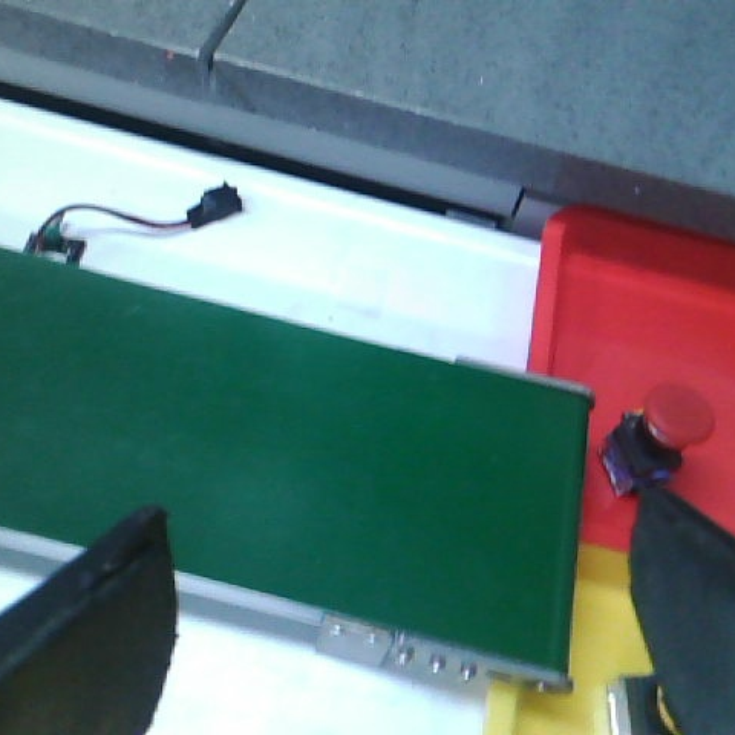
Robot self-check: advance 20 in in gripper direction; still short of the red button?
No.

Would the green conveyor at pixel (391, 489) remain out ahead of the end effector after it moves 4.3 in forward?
Yes.

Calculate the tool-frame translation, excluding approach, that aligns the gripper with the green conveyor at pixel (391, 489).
Left by 0.2 in and down by 4.7 in.

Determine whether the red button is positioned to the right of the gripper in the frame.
Yes.

